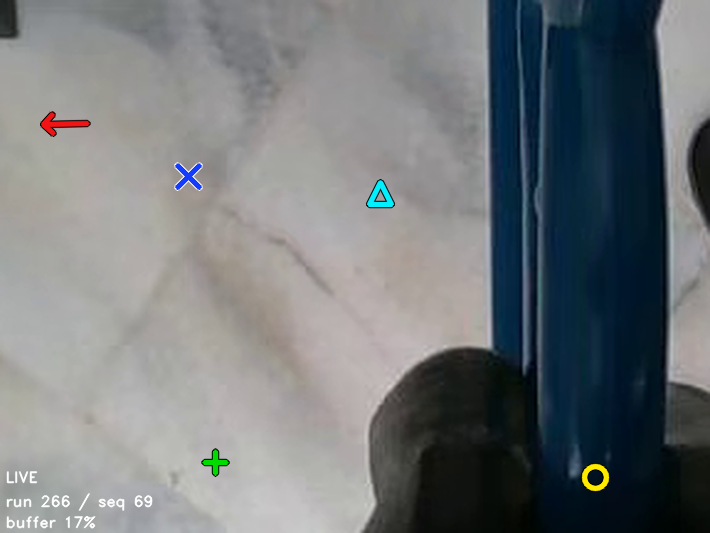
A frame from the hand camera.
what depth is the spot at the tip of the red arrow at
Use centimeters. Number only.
72.7
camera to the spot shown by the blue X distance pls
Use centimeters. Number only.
69.9
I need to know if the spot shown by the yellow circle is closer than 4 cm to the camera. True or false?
False
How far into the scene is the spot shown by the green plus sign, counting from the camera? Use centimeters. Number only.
74.1
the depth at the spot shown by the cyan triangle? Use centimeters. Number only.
65.8
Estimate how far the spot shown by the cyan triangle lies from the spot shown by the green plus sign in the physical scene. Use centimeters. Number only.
23.9
